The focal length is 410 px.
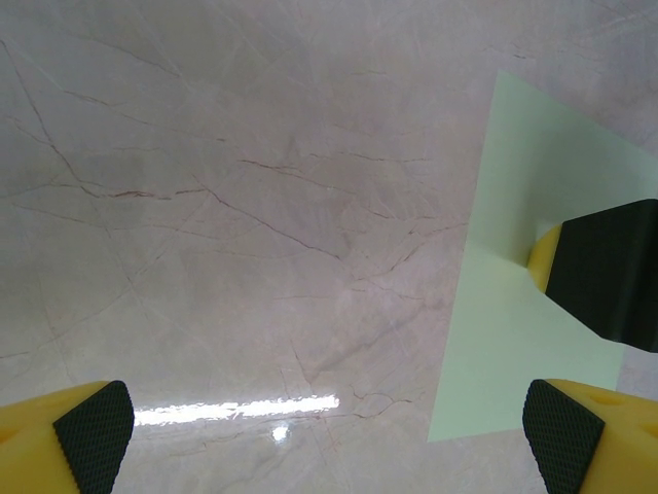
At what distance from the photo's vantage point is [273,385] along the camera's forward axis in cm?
15.7

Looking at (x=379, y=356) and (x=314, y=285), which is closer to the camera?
(x=314, y=285)

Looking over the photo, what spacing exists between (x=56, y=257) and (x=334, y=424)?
0.409ft

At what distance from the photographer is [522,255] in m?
0.224

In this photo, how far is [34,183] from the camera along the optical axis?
11.2 centimetres

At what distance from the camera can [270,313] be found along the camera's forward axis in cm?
15.3

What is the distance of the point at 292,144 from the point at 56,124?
0.074 meters

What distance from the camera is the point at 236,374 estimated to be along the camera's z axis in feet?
0.489

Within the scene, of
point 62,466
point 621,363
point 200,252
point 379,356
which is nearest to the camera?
point 62,466

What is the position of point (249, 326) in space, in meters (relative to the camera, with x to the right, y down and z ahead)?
(-0.027, 0.029, 0.149)

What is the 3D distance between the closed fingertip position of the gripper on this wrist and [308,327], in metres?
0.069

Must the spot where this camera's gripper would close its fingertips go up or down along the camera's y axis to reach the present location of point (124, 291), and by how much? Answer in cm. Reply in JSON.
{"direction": "up", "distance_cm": 2.1}

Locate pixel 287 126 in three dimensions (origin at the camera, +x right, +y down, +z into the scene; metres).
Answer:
(-0.013, -0.045, 0.147)

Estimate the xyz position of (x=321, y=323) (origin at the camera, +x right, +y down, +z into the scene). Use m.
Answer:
(-0.001, 0.031, 0.164)

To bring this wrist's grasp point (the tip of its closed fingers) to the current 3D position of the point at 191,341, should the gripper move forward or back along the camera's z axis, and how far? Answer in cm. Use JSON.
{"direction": "forward", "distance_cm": 4.6}

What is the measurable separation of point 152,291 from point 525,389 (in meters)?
0.221

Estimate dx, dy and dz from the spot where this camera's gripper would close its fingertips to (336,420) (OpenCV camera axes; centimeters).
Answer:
(0.5, 3.9, 8.1)

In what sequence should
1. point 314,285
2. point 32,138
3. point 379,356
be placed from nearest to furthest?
point 32,138 → point 314,285 → point 379,356

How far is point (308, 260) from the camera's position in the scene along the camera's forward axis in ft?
0.519

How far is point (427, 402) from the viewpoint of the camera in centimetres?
20.0

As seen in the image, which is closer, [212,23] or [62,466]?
[62,466]

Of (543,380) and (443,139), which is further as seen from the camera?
(443,139)

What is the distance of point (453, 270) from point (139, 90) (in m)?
0.154

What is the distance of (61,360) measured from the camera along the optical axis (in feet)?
0.395

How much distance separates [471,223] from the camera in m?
0.200

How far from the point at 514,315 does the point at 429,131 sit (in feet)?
0.388

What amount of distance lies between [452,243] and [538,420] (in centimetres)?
11.6
